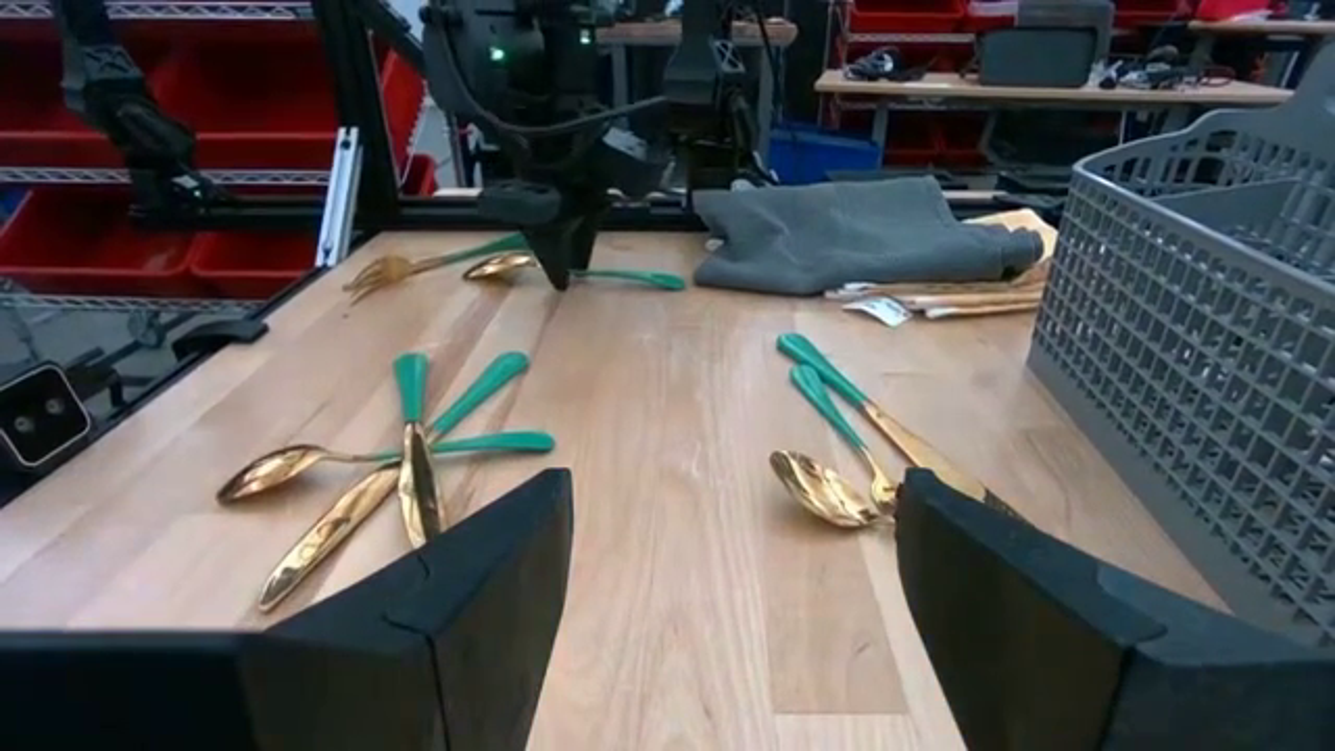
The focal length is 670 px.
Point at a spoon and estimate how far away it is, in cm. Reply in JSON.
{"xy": [507, 261], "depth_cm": 62.9}
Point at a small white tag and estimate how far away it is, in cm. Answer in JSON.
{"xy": [883, 309], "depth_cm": 52.2}
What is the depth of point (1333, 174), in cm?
32.0
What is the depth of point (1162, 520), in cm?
31.5
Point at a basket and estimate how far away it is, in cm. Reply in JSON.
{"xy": [1183, 330], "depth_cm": 29.9}
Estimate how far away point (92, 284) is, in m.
1.767
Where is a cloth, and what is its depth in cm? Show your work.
Pixel: (814, 238)
Edges: (722, 245), (1001, 227)
Apparent size = √((1001 - 722)² + (245 - 227)²) = 280 px
Physical size ≈ 23.3 cm
Distance = focal length · physical size / apparent size = 670 · 23.3 / 280 = 55.8 cm
